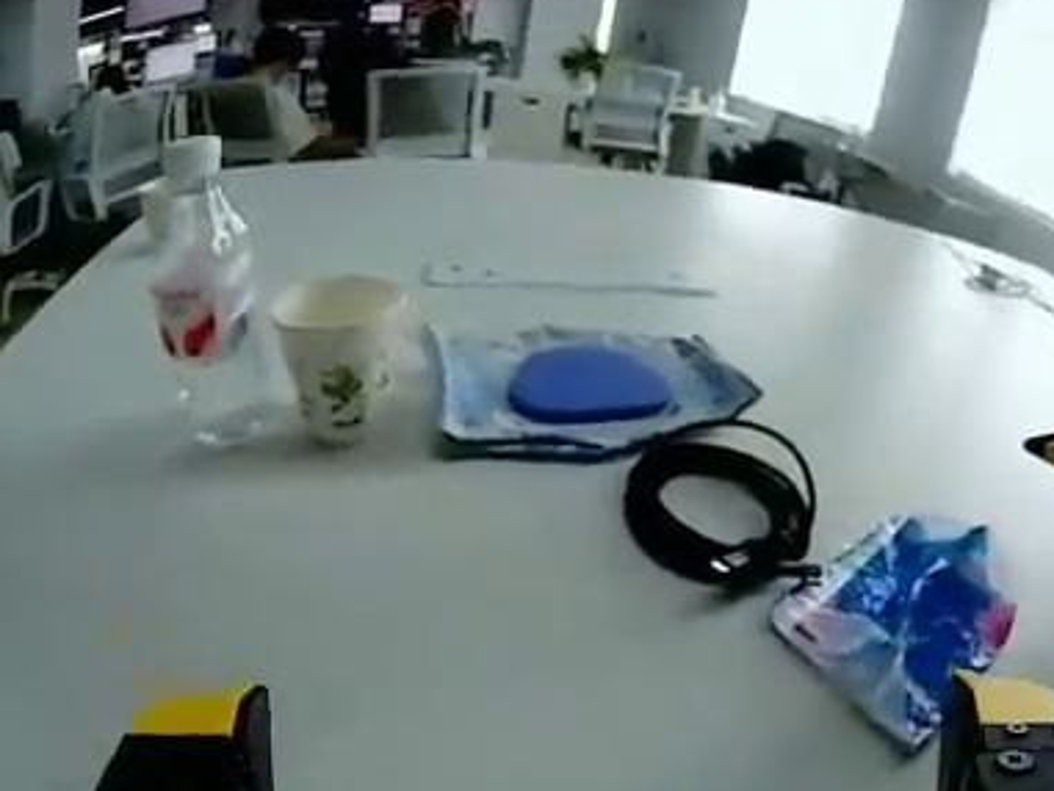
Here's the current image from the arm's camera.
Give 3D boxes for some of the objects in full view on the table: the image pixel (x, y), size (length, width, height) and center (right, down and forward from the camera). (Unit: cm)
1. black coiled cable: [673, 546], [11.2, 11.0, 2.3], [10.8, 5.8, 30.3] cm

